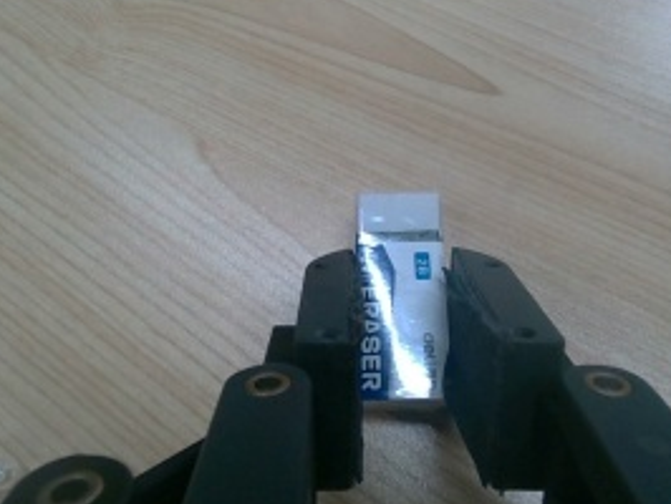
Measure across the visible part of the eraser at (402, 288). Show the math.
Actual size ~ 3.7 cm
Edges: (399, 196), (406, 405)
Apparent size = sqrt((406 - 399)**2 + (405 - 196)**2) = 209 px
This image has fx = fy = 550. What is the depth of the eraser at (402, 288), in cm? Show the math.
Distance = focal length * actual size / apparent size = 550 * 3.7 / 209 = 9.7 cm
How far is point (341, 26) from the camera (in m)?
0.149
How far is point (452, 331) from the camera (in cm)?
8.8
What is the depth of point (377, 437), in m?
0.101
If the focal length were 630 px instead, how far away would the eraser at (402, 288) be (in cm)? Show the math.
Distance = focal length * actual size / apparent size = 630 * 3.7 / 209 = 11.2 cm
